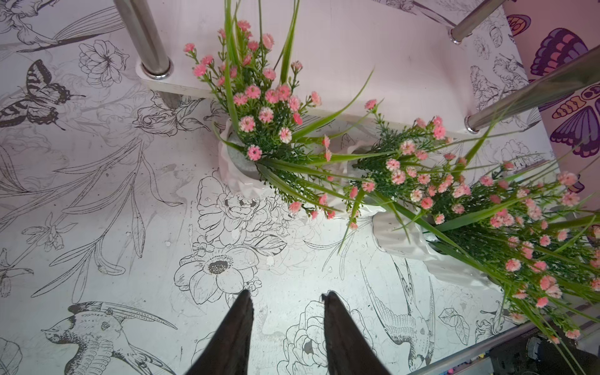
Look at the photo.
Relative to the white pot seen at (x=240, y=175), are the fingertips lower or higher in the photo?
lower
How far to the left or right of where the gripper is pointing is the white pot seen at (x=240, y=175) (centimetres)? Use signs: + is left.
4.9
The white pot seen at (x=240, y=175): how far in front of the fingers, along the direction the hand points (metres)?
0.127
